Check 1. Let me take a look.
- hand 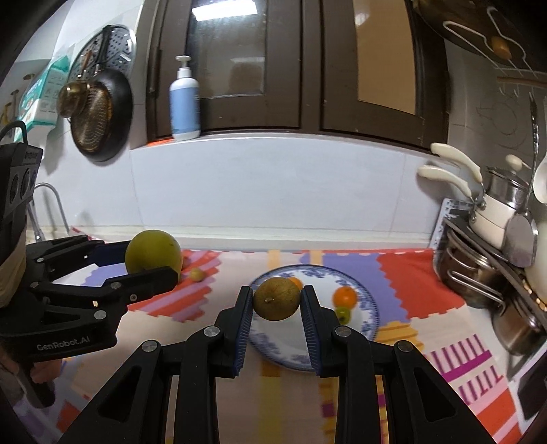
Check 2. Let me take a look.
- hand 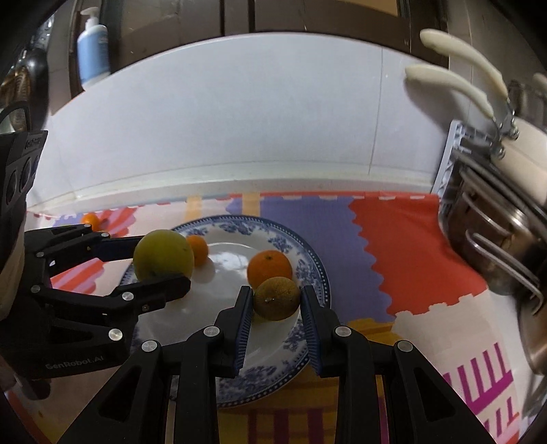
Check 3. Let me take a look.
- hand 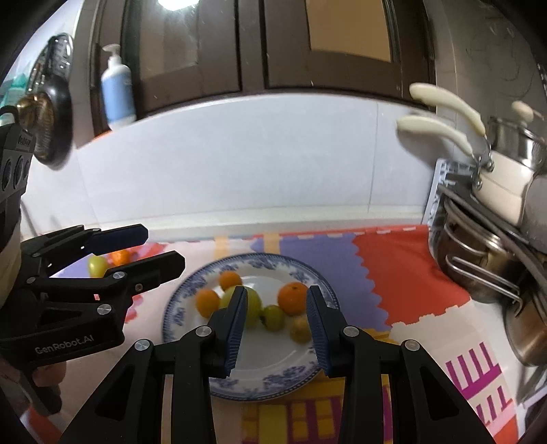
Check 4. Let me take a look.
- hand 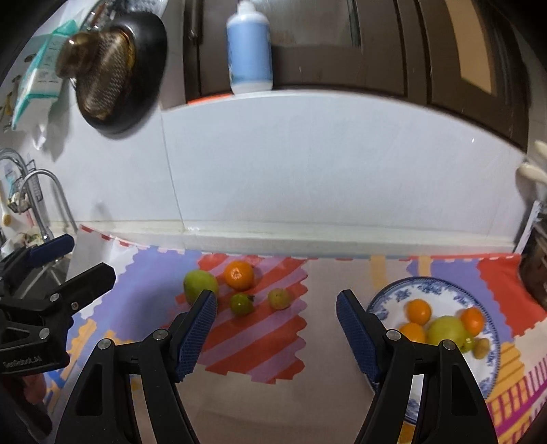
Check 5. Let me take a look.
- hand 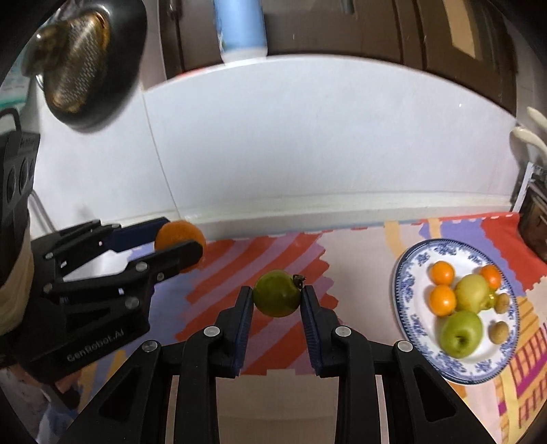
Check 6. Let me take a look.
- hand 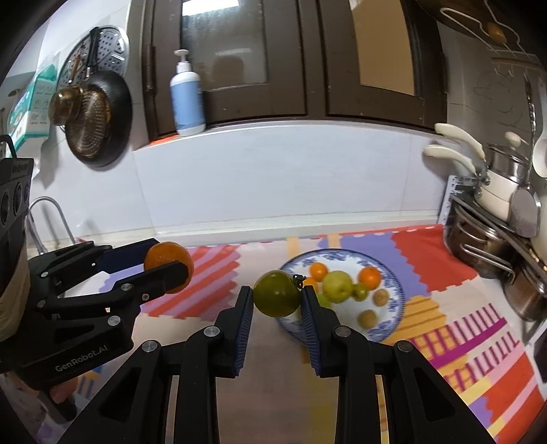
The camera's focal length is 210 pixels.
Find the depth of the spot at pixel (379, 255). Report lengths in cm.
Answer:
Estimated at 39.3 cm.
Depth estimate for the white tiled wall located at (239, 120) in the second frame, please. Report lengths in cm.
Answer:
Somewhere near 24.4 cm.
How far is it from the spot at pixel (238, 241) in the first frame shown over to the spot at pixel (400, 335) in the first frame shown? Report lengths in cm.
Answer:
Looks like 35.5 cm.
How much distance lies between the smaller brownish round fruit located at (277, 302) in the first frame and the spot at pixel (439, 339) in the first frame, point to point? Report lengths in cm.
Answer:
Just about 33.0 cm.
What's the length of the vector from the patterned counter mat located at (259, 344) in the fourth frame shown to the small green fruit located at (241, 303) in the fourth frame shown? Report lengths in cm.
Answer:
About 5.3 cm.
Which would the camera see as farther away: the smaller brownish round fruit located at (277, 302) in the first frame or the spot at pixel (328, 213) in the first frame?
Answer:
My answer is the spot at pixel (328, 213) in the first frame.
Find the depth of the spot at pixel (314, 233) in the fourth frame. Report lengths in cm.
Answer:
30.9 cm from the camera.
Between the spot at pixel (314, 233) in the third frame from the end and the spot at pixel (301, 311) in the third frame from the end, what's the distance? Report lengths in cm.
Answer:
Straight line: 11.8 cm.
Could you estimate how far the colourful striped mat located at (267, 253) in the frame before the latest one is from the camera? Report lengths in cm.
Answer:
28.8 cm or so.
